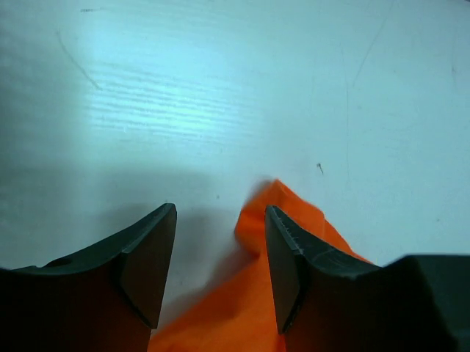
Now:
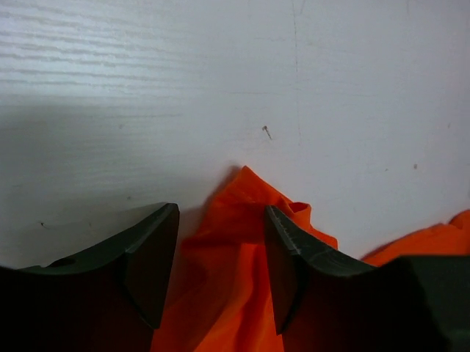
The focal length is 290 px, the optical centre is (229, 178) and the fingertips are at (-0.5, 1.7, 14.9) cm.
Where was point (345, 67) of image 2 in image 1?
[391, 127]
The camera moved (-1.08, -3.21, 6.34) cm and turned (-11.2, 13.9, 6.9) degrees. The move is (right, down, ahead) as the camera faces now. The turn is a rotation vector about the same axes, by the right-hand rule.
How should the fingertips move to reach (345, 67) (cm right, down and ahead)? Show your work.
In image 1: (391, 127)
Lens distortion: small
Without the rotation = (391, 127) rotated by (11.2, -13.9, -6.9) degrees = (305, 59)
Shift in x = 305 - 345 = -40 px
Pixels from centre = 305 - 229 = 76 px
Depth = (focal length * move right - pixels from centre * move ahead) / shift = (290 * (-1.08) - 76 * 6.34) / (-40) = (-313.2 - 481.84) / (-40) = -795.04 / (-40) = 19.9 cm
Right of the camera ≈ 8.1 cm
Down from the camera ≈ -7.7 cm
Offset = (right, down, depth) - fingertips = (8.1, -7.7, 19.9) - (-0.5, 1.7, 14.9) = (8.6, -9.4, 5.0) cm
Between the fingers? no
